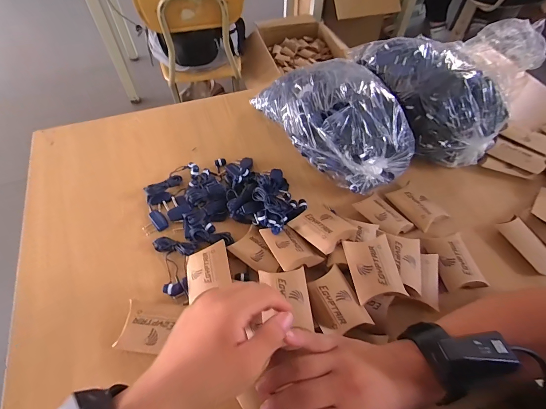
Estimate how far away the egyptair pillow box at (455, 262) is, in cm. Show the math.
Endpoints: (421, 240), (488, 285)
Actual size ≈ 10.6 cm
Size in the image = √((488 − 421)² + (285 − 240)²) = 81 px
Focal length ≈ 310 px
Depth = focal length × actual size / size in the image = 310 × 10.6 / 81 = 40.6 cm
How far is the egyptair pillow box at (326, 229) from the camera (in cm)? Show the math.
Endpoints: (309, 204), (353, 238)
Actual size ≈ 7.3 cm
Size in the image = √((353 − 309)² + (238 − 204)²) = 56 px
Depth = focal length × actual size / size in the image = 310 × 7.3 / 56 = 40.4 cm
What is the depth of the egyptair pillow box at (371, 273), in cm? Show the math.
Endpoints: (343, 241), (363, 305)
Actual size ≈ 8.0 cm
Size in the image = √((363 − 343)² + (305 − 241)²) = 67 px
Depth = focal length × actual size / size in the image = 310 × 8.0 / 67 = 37.0 cm
